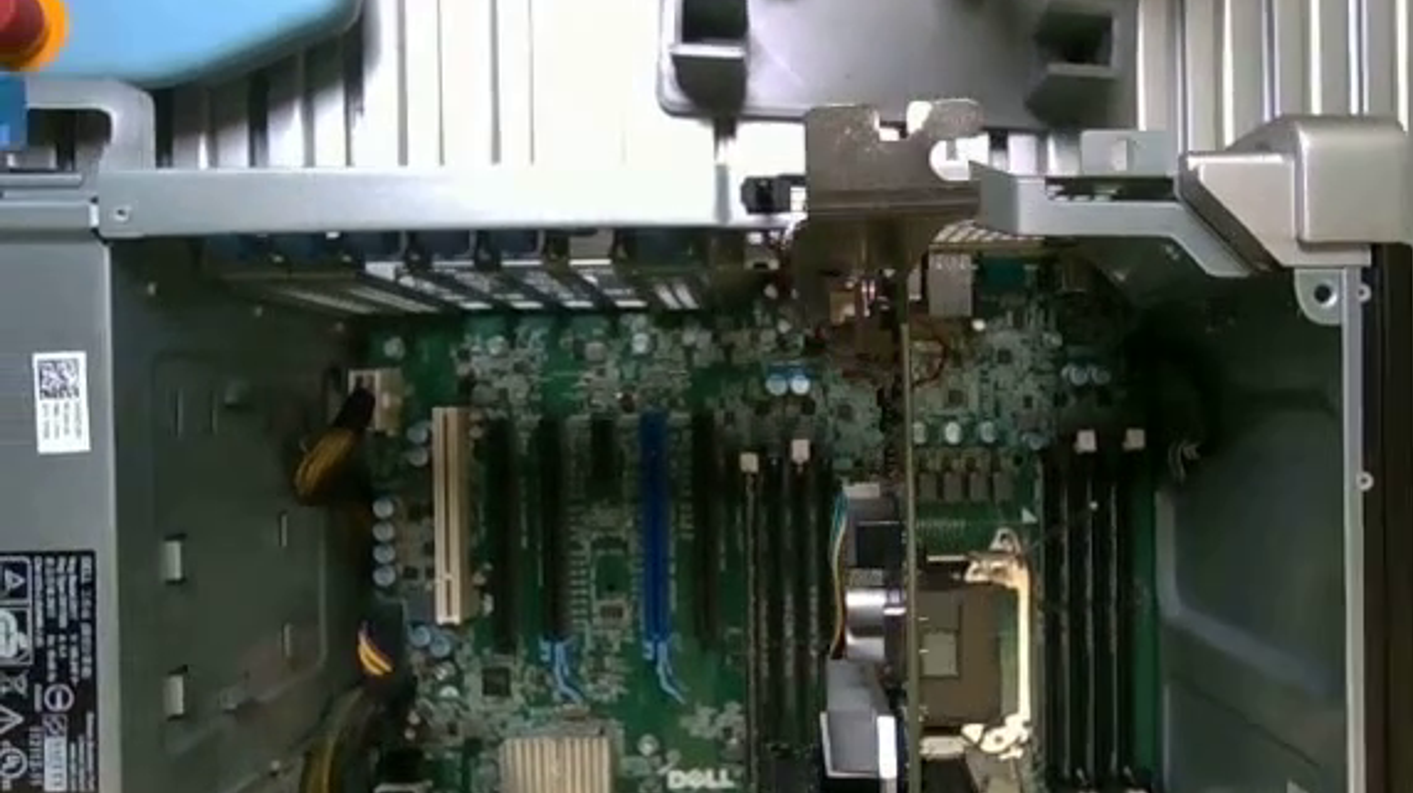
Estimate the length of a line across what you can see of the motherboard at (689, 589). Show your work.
Physical size ≈ 31.7 cm
Endpoints: (380, 604), (1150, 568)
Apparent size = √((1150 − 380)² + (604 − 568)²) = 771 px
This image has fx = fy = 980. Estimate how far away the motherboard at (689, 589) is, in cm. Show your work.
Depth = focal length × physical size ÷ apparent size = 980 × 31.7 ÷ 771 = 40.3 cm
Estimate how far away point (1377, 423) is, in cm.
25.6
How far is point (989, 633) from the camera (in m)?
0.401
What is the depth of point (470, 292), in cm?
33.8
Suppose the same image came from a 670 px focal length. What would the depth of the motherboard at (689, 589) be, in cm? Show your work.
Depth = focal length × physical size ÷ apparent size = 670 × 31.7 ÷ 771 = 27.5 cm
